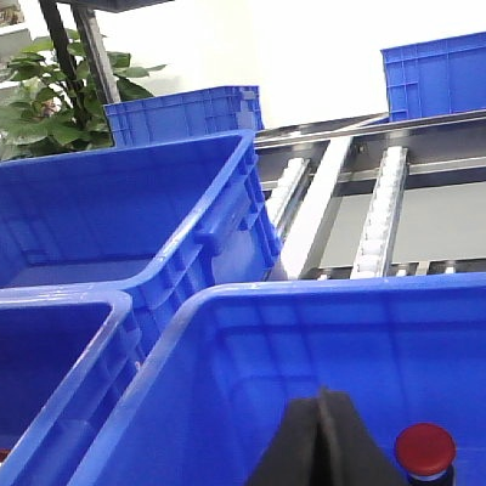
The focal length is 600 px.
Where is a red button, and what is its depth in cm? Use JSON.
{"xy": [425, 450], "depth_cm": 38.6}
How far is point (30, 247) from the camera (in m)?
0.89
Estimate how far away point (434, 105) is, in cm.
136.5
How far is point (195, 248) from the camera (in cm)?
54.9
